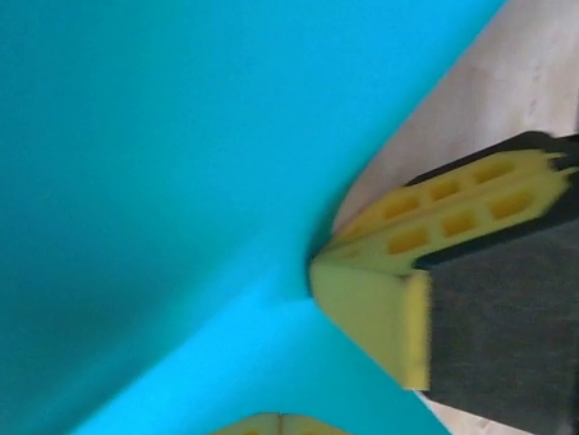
**Question:** closest to cam between the spot at pixel column 215, row 166 and the spot at pixel column 50, row 342?
**Answer:** the spot at pixel column 50, row 342

**Question:** What's the distance to the paper at column 131, row 137 from the camera position?
**Answer:** about 3.8 inches

**Question:** which is nearer, the spot at pixel column 533, row 360 or the spot at pixel column 473, row 131
**Answer:** the spot at pixel column 533, row 360

**Question:** Camera-to-spot at pixel column 203, row 349 range?
**Answer:** about 4.6 inches

**Question:** So how far away from us is the spot at pixel column 115, row 40 in this picture?
**Answer:** about 3.6 inches

